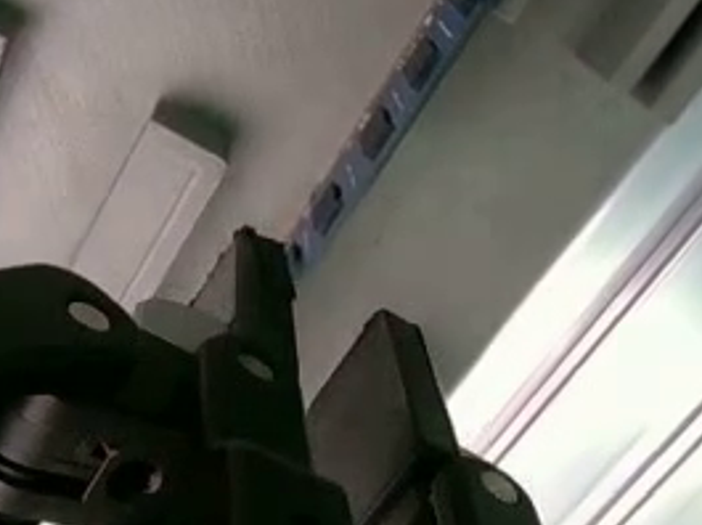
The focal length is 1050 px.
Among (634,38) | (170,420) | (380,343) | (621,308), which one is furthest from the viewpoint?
(621,308)

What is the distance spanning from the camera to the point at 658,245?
0.24 meters

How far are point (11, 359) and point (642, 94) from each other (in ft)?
0.46

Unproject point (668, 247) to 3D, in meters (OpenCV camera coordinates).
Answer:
(0.069, -0.002, 0.242)

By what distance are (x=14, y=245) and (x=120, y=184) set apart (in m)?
0.03

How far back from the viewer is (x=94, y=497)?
106 mm

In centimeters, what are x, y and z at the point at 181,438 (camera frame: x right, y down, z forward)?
(-1.8, 1.9, 11.0)

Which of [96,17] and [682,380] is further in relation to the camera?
[682,380]

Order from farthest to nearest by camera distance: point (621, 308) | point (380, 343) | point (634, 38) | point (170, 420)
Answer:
point (621, 308) > point (634, 38) > point (380, 343) > point (170, 420)

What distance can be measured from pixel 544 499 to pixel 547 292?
0.06 m

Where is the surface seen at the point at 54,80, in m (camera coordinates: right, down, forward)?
(-0.059, -0.036, 0.210)

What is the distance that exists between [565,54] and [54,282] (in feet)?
0.44

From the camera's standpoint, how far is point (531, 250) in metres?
0.23

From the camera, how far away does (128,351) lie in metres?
0.11

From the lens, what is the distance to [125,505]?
0.351ft

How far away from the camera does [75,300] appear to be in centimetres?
11.3

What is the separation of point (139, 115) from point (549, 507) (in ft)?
0.47

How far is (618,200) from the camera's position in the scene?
236 mm

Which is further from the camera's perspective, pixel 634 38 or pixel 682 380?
pixel 682 380

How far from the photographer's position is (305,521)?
0.09 meters

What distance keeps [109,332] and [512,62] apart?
12.9 centimetres

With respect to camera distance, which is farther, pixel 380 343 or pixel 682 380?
pixel 682 380

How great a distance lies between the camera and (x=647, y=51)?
0.20 meters
